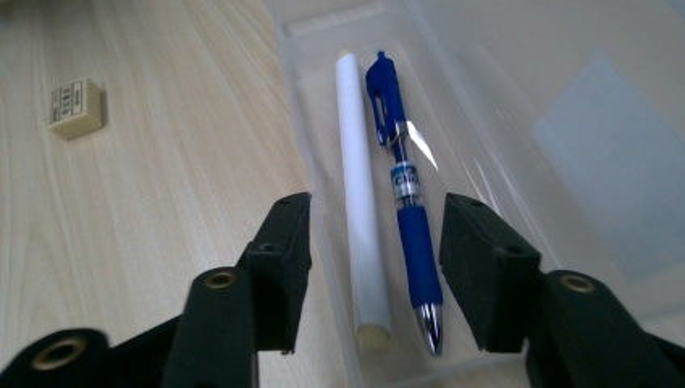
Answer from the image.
Estimate how far from the lens the blue pen is. Measure in cm. Round it.

~17 centimeters

Does the white stick measure wider than 2.3 centimeters across?

No

How much distance lies between the blue pen near <382, 75> and the small cream-coloured eraser near <75, 102>, point to point in cm? Round it.

~17 centimeters

